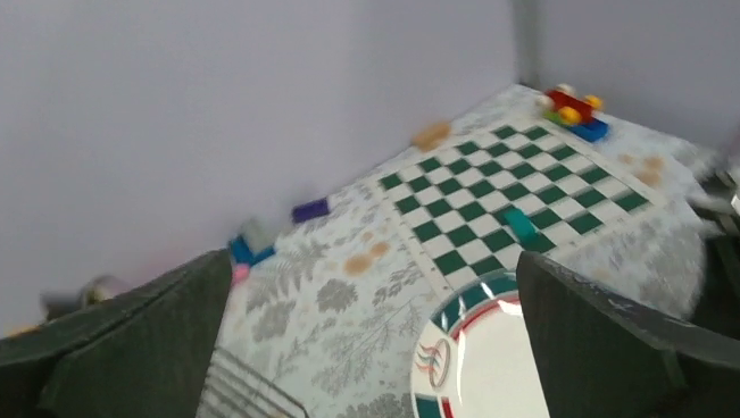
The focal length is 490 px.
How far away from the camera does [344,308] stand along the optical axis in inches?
25.77

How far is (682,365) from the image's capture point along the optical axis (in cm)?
6.9

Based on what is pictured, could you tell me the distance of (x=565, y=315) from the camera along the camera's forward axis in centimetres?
11.0

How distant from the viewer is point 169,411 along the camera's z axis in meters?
0.107

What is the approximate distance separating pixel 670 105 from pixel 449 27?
0.376 meters

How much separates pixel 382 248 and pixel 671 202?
0.398m

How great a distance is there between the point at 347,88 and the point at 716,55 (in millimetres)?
531

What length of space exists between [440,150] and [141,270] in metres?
0.524

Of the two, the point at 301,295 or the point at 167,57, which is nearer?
the point at 167,57

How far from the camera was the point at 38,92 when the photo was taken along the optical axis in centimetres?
56.8

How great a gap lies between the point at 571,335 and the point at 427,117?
2.705ft

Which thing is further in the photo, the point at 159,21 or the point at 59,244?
the point at 59,244

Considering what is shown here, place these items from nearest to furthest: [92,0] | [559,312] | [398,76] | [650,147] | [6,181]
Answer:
1. [559,312]
2. [92,0]
3. [6,181]
4. [650,147]
5. [398,76]

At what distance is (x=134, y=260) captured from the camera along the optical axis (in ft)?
2.386

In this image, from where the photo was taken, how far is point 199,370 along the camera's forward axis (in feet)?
0.406

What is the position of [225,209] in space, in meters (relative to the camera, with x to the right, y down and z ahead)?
(-0.226, 0.001, 0.770)

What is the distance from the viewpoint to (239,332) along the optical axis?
0.670 m

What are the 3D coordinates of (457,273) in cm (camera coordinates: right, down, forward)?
(11.6, 8.5, 64.8)

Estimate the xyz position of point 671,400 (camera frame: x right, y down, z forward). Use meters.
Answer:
(0.044, 0.028, 0.071)

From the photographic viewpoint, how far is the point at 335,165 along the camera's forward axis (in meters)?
0.842

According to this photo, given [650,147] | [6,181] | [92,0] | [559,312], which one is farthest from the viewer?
[650,147]

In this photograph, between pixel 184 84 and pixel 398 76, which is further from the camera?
pixel 398 76

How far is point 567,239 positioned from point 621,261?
0.235 feet
